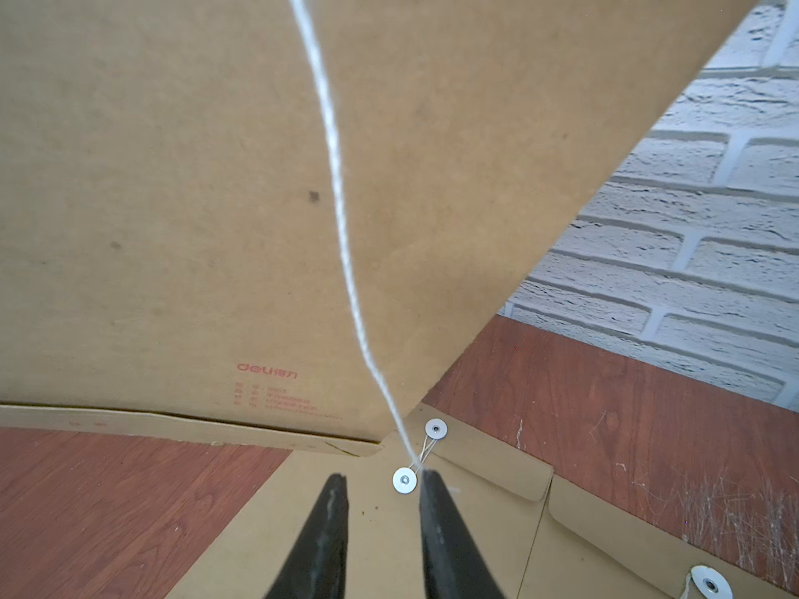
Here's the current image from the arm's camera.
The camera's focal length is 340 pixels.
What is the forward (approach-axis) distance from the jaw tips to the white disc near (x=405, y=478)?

0.165 metres.

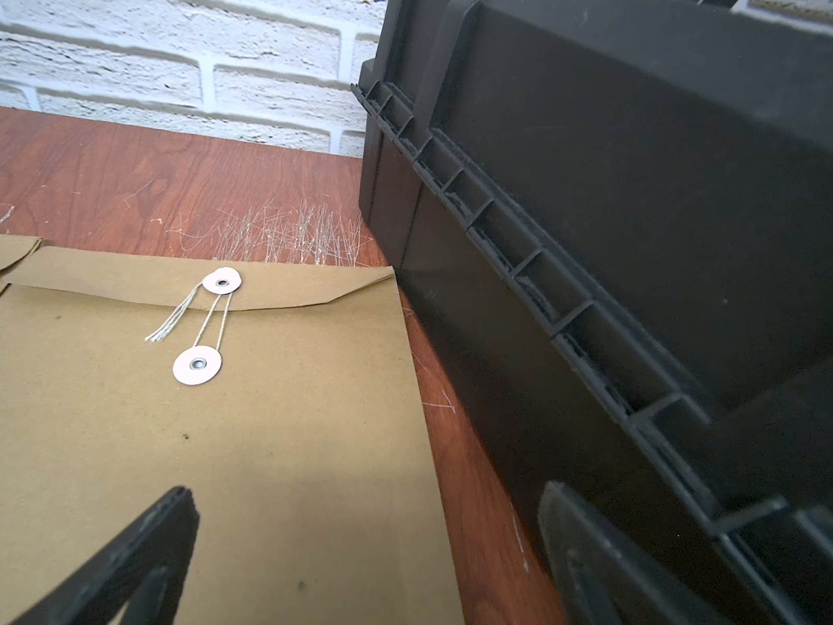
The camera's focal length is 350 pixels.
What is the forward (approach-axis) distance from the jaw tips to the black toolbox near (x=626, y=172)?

0.046 metres.

